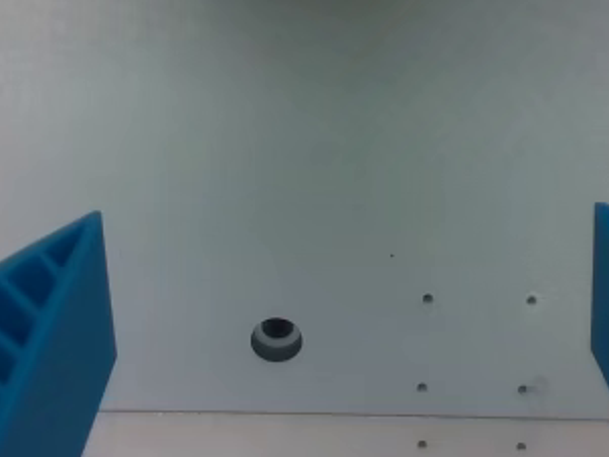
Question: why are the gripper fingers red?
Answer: They aren't red, the gripper fingers in view are blue.

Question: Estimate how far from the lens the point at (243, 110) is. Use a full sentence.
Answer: The point at (243, 110) is at a depth of 39.4 cm.

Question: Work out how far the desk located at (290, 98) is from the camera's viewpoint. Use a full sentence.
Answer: In camera coordinates, the desk located at (290, 98) has a depth of 39.2 cm.

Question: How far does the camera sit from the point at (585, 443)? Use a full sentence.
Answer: The point at (585, 443) lies at roughly 44.0 cm from the camera.

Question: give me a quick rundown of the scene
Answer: A small, dark, round ring-like object sits on a mostly bare pale grey surface, with a few small dark dots to its right. A seam runs across near the bottom, with a lighter strip below it. Blue gripper fingers show at the left and right edges.

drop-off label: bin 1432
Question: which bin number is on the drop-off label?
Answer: The drop-off label says bin 1432.

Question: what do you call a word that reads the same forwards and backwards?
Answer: It's called a palindrome, like "level".

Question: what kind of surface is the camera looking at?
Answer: A flat, pale grey surface with a few small dark dots that look like holes or fasteners.

